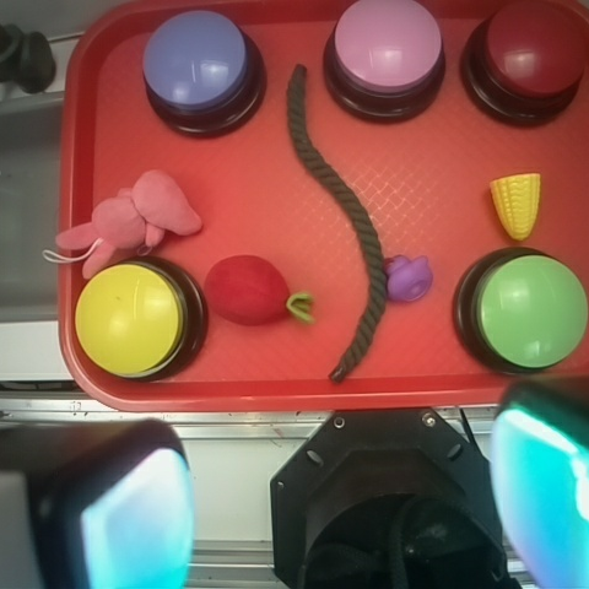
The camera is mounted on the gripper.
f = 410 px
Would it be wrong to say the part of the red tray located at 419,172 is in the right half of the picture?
no
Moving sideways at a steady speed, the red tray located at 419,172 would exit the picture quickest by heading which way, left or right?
right
